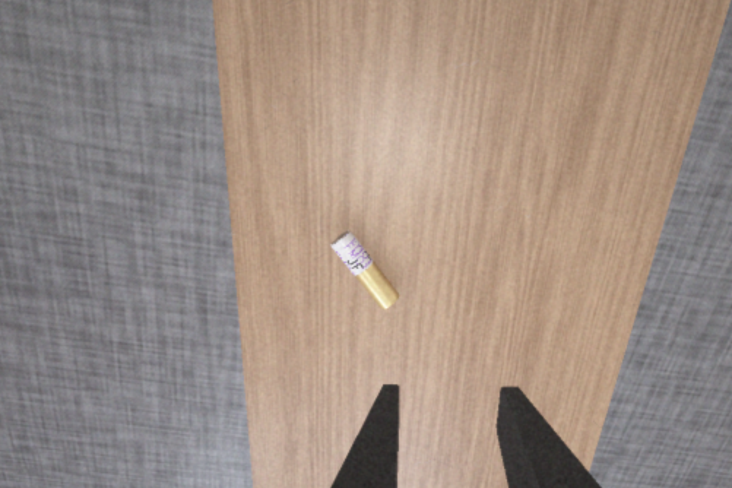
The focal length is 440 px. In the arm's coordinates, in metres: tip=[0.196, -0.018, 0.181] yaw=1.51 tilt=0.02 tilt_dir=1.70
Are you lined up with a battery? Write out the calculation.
Battery: at (366, 269)
Spot straight below the gripper: (420, 225)
Gap right in the image ≈ -0.032 m
Gap up in the image ≈ -0.023 m
Image right, in the arm's axes = (cos(yaw), sin(yaw)) = (cos(1.51), sin(1.51)) = (0.061, 0.998)
Image up, in the arm's axes = (-sin(yaw), cos(yaw)) = (-0.998, 0.061)
Move = gap right × image right + gap up × image up = -0.032 × (0.061, 0.998) + (-0.023) × (-0.998, 0.061) = (0.021, -0.033) m
Target = tip + move = (0.196, -0.018) + (0.021, -0.033) = (0.217, -0.051) m
Distance to move = √(0.021² + (-0.033)²) = 0.039 m
Lined up (within 0.02 m)? 0.039 ≥ 0.02, so no
